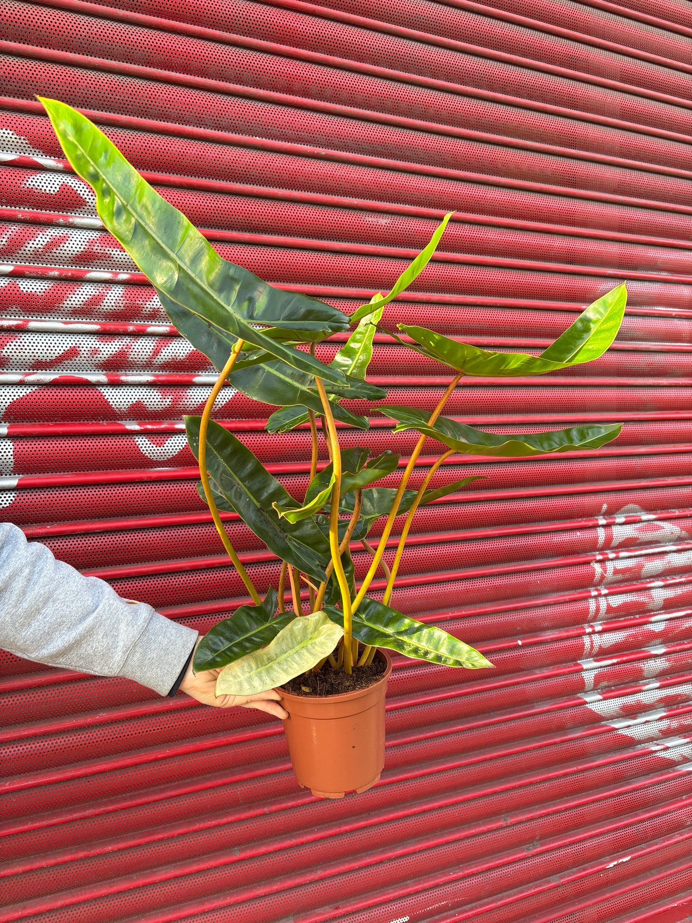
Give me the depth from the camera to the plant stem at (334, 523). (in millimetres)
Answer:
827 mm
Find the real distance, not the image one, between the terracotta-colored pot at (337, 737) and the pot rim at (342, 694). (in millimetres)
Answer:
83 mm
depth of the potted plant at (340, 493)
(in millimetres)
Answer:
891 mm
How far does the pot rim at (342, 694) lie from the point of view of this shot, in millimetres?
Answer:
871 mm
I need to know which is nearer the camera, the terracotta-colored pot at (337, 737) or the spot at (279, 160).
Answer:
The terracotta-colored pot at (337, 737)
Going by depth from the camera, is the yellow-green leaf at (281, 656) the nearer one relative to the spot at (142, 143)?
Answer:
Yes
